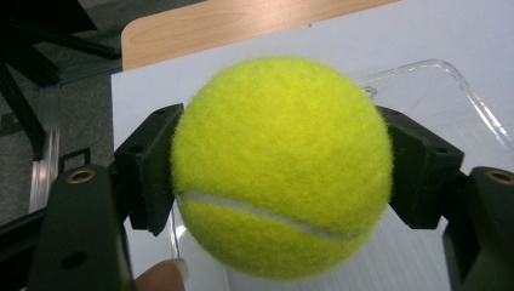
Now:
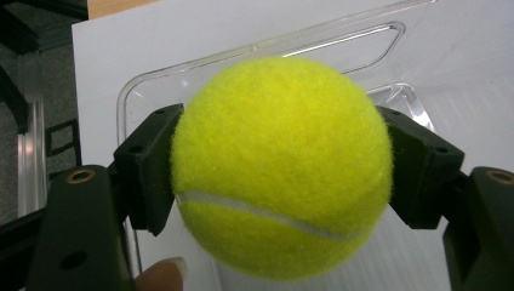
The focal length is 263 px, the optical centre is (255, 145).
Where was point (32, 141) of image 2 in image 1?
[46, 167]
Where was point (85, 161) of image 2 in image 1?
hidden
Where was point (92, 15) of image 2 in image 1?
[126, 65]
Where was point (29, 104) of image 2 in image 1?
[46, 133]
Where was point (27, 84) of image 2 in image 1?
[46, 114]
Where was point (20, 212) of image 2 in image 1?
hidden
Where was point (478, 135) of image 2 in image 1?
hidden
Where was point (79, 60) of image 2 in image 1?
[116, 103]
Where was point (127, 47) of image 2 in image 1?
[156, 94]
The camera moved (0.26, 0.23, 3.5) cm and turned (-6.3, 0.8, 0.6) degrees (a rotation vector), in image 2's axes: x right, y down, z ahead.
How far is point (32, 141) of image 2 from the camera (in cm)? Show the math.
Same point in image 1: (46, 167)
Lens distortion: small
With the camera's turn undone = (46, 167) rotated by (6.3, -0.8, -0.6) degrees = (41, 140)
Shift in x = 41 - 32 = 9 px, too small to triangulate
Estimated depth ≈ 91.5 cm
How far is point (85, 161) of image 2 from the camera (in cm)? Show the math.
Same point in image 1: hidden, so can't triangulate
Estimated depth ≈ 17.7 cm
